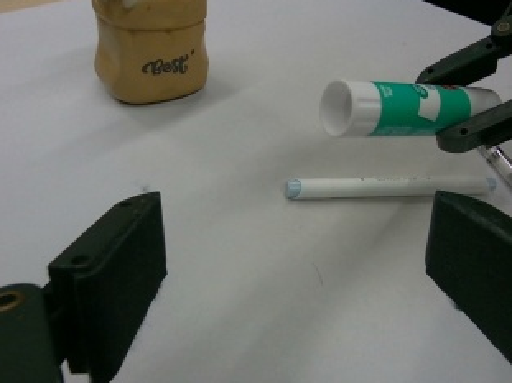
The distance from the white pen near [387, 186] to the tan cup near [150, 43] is 180 millimeters.
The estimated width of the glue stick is 22 millimeters.
